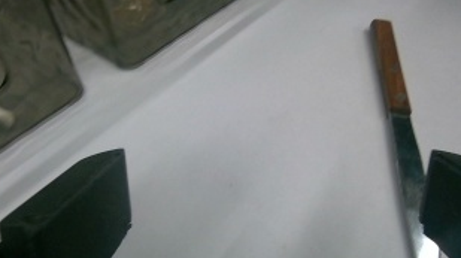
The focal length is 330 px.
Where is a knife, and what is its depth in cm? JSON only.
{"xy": [400, 133], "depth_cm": 18.4}
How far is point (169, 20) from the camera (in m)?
0.219
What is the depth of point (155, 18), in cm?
20.8
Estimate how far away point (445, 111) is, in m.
0.208
